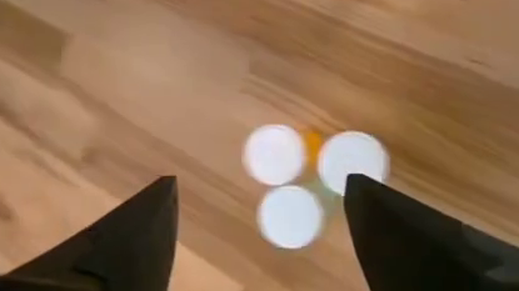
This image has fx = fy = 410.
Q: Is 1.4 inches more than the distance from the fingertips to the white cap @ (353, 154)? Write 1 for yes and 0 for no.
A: 0
